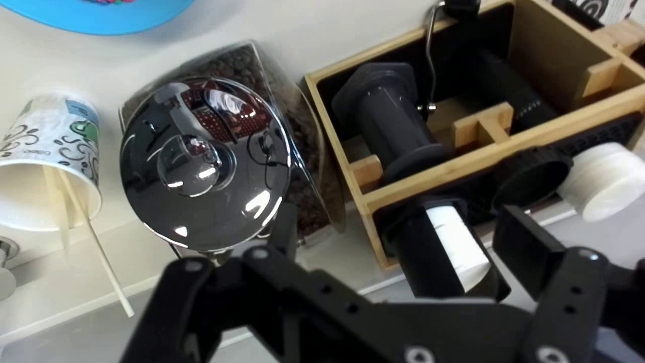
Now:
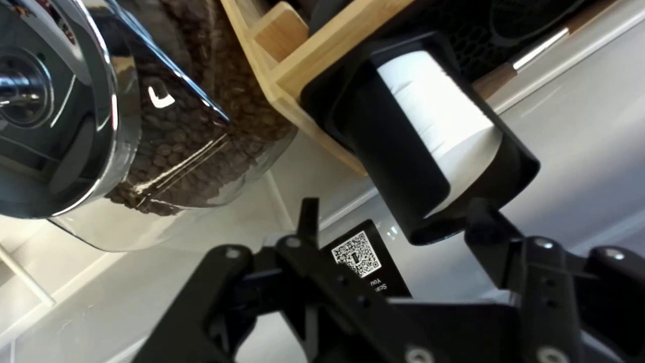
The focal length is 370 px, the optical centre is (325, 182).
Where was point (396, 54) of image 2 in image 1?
[437, 205]
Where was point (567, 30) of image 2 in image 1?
[529, 211]
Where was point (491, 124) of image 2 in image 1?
[487, 260]
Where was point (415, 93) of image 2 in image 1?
[447, 231]
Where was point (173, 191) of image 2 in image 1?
hidden
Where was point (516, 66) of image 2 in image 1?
hidden
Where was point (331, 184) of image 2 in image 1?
[353, 271]
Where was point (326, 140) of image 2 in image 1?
[377, 242]
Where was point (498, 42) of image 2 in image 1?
[492, 212]
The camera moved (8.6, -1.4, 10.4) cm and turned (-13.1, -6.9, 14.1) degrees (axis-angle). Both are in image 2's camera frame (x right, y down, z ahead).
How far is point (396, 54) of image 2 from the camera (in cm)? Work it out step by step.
In image 1: (437, 205)
Lens distortion: small
With the camera's turn undone = (437, 205) rotated by (13.1, 6.9, -14.1) degrees = (482, 84)
Shift in x = 482 - 396 = 86 px
Pixels from centre = 482 - 325 = 157 px
Depth = (focal length · move right - pixels from centre · move ahead) / shift = (370 · 8.6 - 157 · 10.4) / 86 = (3182 - 1632.8) / 86 = 1549.2 / 86 = 18.0 cm
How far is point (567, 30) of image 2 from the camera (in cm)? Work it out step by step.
In image 1: (529, 211)
Lens distortion: small
With the camera's turn undone = (529, 211) rotated by (13.1, 6.9, -14.1) degrees = (588, 63)
Shift in y = 63 - 30 = 33 px
Pixels from centre = 63 - 182 = -119 px
Depth = (focal length · move down - pixels from centre · move ahead) / shift = (370 · (-1.4) - (-119) · 10.4) / 33 = (-518 - (-1237.6)) / 33 = 719.6 / 33 = 21.8 cm
